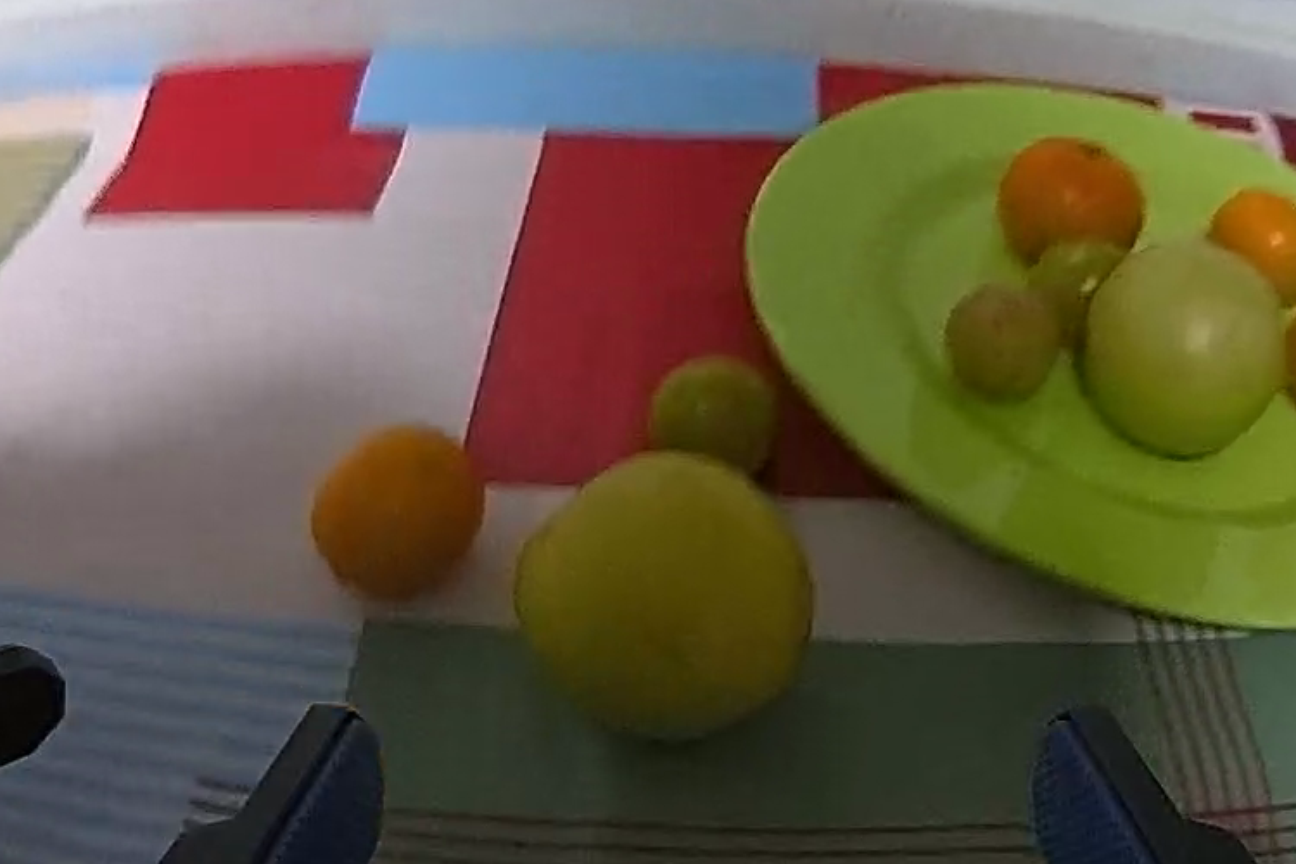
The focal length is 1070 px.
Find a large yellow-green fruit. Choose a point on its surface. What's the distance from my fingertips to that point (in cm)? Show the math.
Where the fingertips would meet: pixel (715, 719), depth ≈ 12.9 cm
Large yellow-green fruit: pixel (667, 597), depth ≈ 16.6 cm
Ahead = object depth - fingertip depth = 16.6 - 12.9 = 3.7 cm
Right of the fingertips ≈ -0.7 cm
Down from the fingertips ≈ -1.0 cm
Straight-line distance = √(ahead² + right² + down²) = √(3.7² + (-0.7)² + (-1.0)²) = 3.9 cm
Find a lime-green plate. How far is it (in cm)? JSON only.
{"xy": [868, 230], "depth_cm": 28.7}
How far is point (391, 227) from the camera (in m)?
0.30
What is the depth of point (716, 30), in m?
0.35
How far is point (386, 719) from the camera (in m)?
0.19
